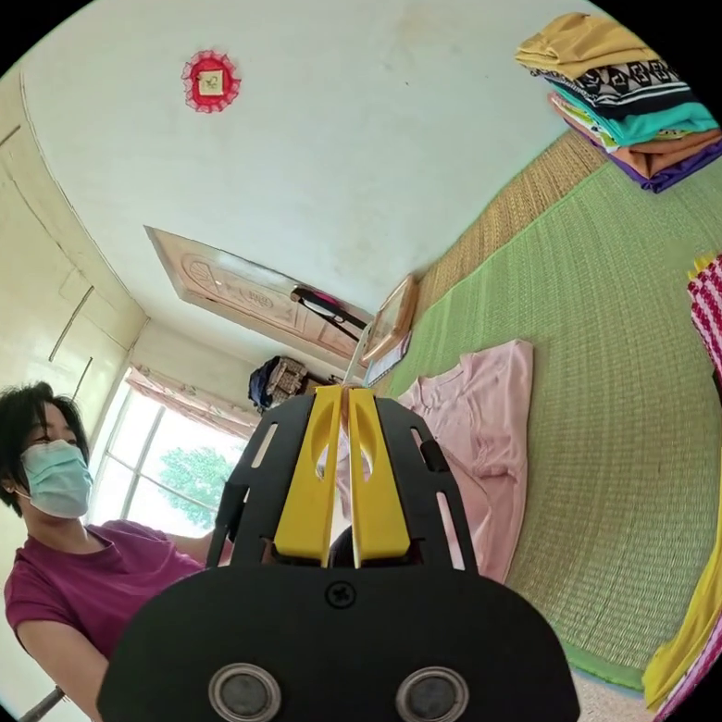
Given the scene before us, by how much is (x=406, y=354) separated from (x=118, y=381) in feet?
12.576

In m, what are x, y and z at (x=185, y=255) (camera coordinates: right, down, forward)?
(-1.323, -0.863, 1.657)

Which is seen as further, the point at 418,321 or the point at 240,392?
the point at 240,392

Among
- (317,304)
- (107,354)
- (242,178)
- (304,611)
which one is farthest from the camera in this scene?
(107,354)

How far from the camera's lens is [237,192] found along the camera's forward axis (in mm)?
1086

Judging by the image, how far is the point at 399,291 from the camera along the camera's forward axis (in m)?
1.318

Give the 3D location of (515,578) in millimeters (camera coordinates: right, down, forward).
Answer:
(221, 283, 239)

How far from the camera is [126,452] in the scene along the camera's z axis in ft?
8.612

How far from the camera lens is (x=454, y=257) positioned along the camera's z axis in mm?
1006

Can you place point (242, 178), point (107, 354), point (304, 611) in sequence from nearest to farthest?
point (304, 611)
point (242, 178)
point (107, 354)

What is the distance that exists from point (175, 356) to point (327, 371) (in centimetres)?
213.3

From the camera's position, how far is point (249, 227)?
1.305m

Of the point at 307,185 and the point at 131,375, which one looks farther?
the point at 131,375

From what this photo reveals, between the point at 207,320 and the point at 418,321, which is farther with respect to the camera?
the point at 207,320

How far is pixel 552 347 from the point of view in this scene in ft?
1.345

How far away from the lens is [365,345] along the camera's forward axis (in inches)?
57.72

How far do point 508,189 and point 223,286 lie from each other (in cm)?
210.2

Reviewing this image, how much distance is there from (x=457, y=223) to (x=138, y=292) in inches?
129.12

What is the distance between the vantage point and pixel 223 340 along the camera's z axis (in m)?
2.874

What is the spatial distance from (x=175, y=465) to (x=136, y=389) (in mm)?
1147

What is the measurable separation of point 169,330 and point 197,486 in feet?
7.114

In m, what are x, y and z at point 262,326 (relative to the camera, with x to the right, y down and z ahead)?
(-0.954, -0.353, 2.424)

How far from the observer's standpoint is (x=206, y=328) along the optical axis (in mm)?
2711
